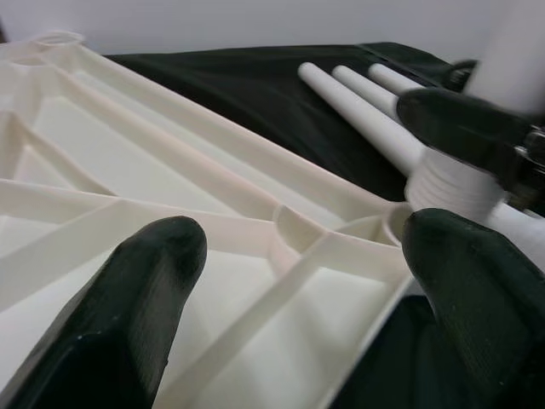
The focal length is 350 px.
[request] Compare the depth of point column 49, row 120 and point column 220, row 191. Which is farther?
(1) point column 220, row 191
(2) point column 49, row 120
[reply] 2
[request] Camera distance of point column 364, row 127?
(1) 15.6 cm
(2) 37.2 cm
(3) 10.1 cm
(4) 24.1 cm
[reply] 2
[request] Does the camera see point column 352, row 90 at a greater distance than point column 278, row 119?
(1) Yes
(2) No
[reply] 1
